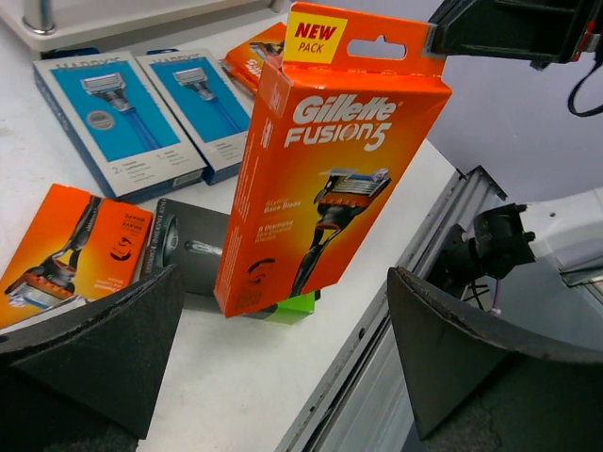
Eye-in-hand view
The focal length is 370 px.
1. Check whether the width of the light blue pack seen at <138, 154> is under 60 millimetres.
no
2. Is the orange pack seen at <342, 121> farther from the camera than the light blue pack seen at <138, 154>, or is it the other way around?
I think the light blue pack.
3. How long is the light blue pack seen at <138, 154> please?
Around 19.2 centimetres, longest side.
